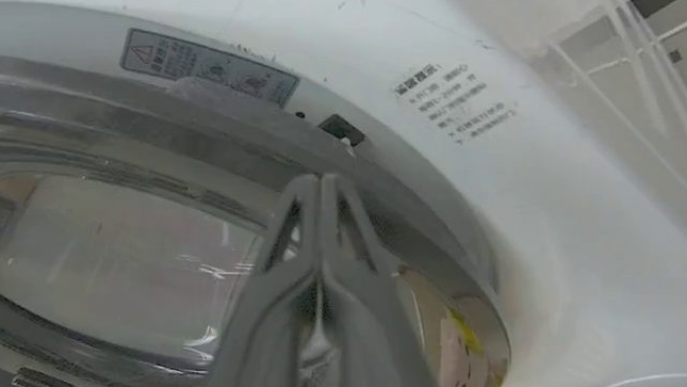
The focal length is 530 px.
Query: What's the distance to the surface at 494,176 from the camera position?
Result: 25.4 cm
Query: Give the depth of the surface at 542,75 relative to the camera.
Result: 20.6 cm
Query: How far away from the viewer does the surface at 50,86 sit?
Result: 16.5 cm
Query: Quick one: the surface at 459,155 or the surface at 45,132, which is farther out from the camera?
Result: the surface at 459,155
